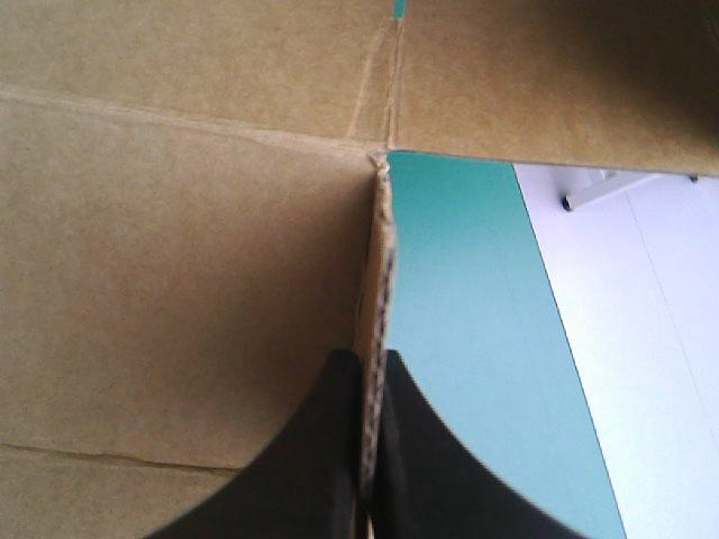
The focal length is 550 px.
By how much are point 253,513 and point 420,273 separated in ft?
1.246

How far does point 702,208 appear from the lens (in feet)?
2.348

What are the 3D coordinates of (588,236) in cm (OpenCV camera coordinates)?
(23.4, -0.7, 56.8)

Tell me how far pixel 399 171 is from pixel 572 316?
0.220 m

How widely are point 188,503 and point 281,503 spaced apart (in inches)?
4.26

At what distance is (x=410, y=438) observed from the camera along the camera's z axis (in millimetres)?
84

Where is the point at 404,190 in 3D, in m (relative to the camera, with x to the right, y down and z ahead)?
(0.038, -0.043, 0.452)

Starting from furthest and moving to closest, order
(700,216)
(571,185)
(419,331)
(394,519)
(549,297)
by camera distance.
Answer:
(700,216) > (571,185) > (549,297) > (419,331) > (394,519)

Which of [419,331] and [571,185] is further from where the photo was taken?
[571,185]

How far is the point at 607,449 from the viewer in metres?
0.499

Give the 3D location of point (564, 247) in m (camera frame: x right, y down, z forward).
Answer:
(0.201, 0.004, 0.543)

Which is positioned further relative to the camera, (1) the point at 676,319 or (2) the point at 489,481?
(1) the point at 676,319

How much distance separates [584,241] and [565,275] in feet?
0.175

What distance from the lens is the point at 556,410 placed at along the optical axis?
1.577 ft

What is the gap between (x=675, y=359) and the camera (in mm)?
593

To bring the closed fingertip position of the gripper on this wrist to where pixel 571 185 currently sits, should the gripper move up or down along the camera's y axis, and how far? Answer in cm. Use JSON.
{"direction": "up", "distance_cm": 9.2}

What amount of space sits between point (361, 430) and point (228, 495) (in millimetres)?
30

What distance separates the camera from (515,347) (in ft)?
1.552

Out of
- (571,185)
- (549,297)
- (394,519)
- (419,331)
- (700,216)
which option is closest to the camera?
(394,519)

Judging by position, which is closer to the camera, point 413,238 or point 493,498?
point 493,498

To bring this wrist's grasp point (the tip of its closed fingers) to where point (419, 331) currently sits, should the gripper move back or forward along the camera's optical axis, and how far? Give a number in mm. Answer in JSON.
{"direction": "forward", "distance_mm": 300}

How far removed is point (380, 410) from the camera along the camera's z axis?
0.091 m

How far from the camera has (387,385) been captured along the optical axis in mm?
100

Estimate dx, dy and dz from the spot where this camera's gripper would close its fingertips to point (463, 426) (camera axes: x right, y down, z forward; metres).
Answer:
(0.078, 0.106, 0.300)

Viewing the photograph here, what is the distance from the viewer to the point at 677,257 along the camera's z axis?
651 mm

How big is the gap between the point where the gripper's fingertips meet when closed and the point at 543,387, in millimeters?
401

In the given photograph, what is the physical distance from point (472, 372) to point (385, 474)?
15.01 inches
